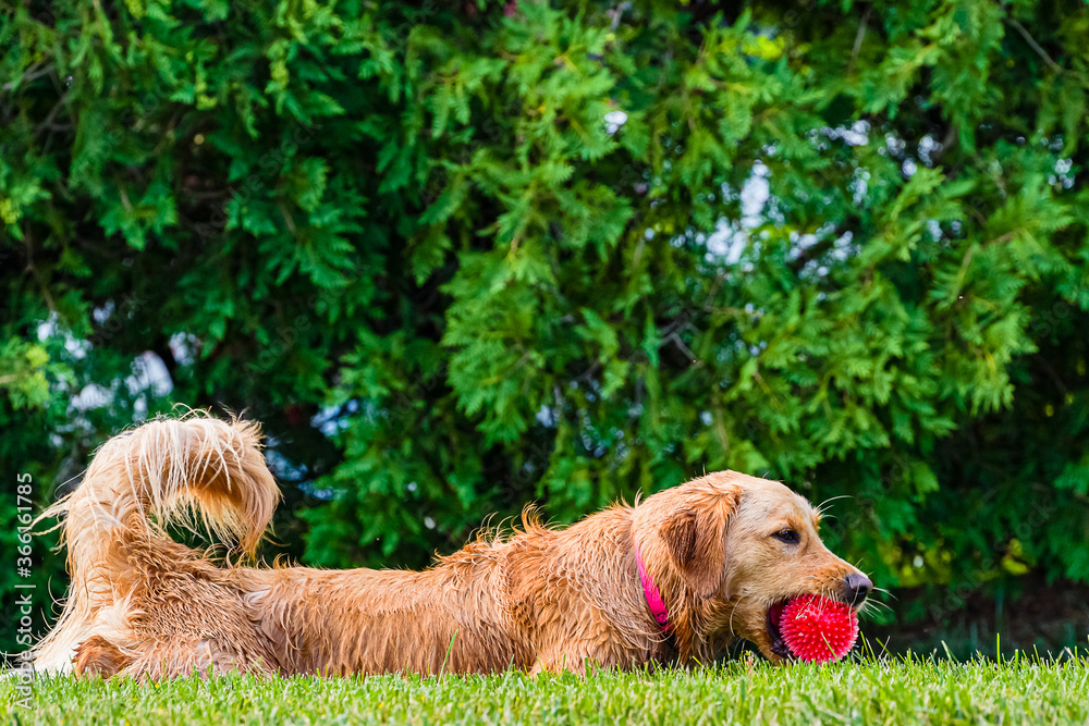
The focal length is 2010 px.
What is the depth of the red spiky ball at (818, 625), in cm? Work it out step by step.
Endpoints: (779, 629), (858, 629)
Actual size ≈ 29.4 cm
Apparent size = 858 - 779 = 79 px
Distance = focal length × actual size / apparent size = 2010 × 29.4 / 79 = 748.0 cm
